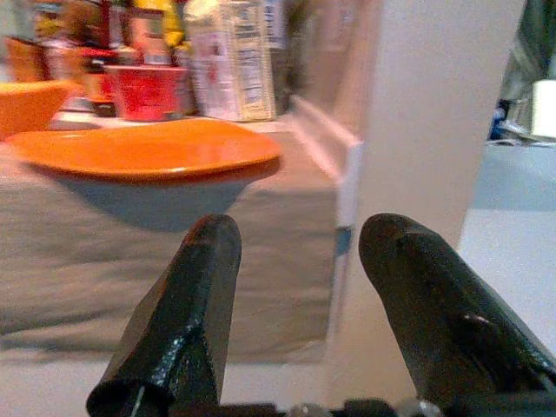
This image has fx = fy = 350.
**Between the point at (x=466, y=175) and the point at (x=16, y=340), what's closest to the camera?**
Going with the point at (x=466, y=175).

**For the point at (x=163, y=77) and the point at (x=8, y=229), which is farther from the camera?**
The point at (x=163, y=77), it's more distant.

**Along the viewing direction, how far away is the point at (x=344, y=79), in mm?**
I'd estimate 312 millimetres.

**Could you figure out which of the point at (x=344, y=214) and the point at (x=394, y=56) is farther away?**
Looks like the point at (x=344, y=214).

